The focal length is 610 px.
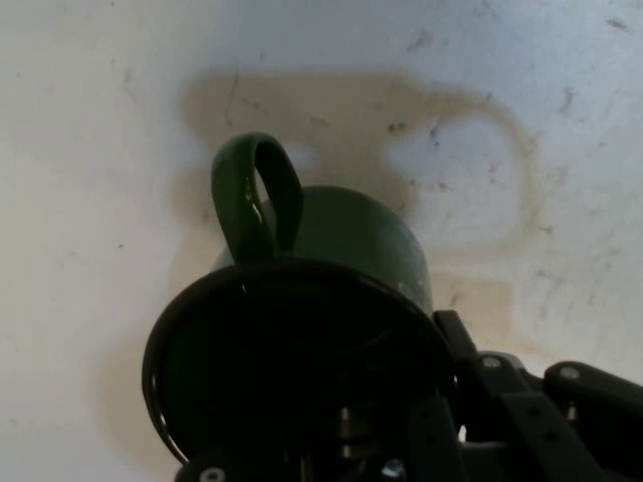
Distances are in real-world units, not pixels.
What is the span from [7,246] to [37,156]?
0.05 meters

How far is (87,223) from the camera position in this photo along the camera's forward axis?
0.884 ft

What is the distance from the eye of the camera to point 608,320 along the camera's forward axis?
25.2 centimetres

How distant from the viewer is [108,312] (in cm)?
28.1

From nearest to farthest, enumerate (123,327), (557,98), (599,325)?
(557,98)
(599,325)
(123,327)

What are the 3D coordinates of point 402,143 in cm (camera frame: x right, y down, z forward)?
(3.2, -3.9, 24.3)

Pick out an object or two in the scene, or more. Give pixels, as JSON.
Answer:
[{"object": "green mug", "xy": [342, 261]}]

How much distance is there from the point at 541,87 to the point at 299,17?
0.10 meters

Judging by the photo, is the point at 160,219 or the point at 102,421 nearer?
the point at 160,219

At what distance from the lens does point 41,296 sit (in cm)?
28.3

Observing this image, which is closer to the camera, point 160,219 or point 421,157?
point 421,157

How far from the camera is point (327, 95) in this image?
0.24 meters

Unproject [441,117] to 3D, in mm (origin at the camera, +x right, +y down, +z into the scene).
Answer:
(47, -48, 238)

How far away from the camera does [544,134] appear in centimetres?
23.5

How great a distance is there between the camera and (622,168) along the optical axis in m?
0.23

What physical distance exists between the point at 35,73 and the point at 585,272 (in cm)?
23.9

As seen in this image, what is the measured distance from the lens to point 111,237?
27.0cm

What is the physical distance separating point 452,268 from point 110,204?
0.15 metres
